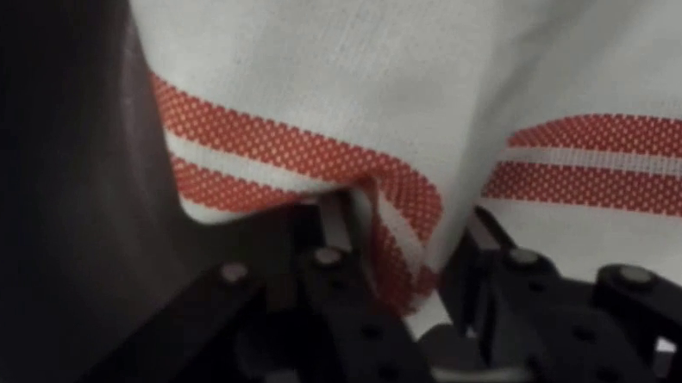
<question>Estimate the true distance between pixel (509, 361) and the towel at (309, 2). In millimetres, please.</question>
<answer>Approx. 80 millimetres.</answer>
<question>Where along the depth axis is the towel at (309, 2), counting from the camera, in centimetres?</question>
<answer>Approx. 12.9 centimetres.</answer>
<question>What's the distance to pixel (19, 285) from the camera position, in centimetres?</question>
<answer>Approx. 16.1 centimetres.</answer>
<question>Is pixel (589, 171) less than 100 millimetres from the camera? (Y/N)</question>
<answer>N.</answer>
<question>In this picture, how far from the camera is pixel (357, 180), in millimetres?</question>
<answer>Approx. 142 millimetres.</answer>
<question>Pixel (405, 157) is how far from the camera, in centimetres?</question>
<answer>Approx. 13.7 centimetres.</answer>
